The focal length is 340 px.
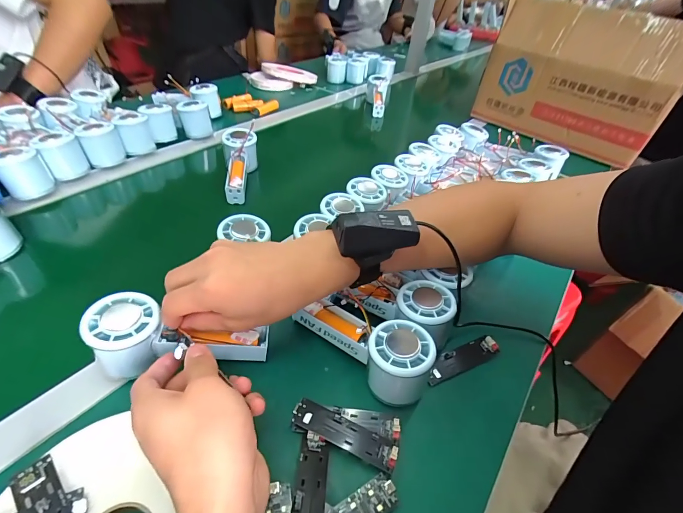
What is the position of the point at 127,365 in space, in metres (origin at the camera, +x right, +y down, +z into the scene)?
(-0.185, 0.094, 0.293)

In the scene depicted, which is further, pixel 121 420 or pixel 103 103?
pixel 103 103

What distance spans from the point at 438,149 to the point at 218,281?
1.625ft

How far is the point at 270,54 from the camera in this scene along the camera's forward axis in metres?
1.27

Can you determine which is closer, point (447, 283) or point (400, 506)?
point (400, 506)

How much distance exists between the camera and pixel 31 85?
2.147ft

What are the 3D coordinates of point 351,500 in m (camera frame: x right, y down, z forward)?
(0.007, 0.182, 0.253)

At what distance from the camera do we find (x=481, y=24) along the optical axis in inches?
80.79

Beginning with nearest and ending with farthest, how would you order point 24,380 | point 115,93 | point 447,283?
1. point 447,283
2. point 24,380
3. point 115,93

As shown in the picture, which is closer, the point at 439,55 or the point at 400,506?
the point at 400,506

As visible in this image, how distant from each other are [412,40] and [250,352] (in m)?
1.43

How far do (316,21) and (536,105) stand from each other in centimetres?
109.9

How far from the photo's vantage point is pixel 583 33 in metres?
0.73

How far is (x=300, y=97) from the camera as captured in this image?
933 mm

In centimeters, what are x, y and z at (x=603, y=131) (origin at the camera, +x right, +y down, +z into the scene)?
(57.1, -27.2, 73.9)

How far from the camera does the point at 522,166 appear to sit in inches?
23.16

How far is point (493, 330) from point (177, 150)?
2.017ft

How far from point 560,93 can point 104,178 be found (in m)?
0.93

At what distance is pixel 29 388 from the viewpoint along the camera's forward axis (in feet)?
2.56

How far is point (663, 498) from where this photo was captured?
199mm

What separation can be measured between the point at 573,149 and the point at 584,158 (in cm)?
3.1

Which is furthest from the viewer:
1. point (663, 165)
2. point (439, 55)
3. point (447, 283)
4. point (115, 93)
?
point (439, 55)

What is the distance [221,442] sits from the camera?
0.19m
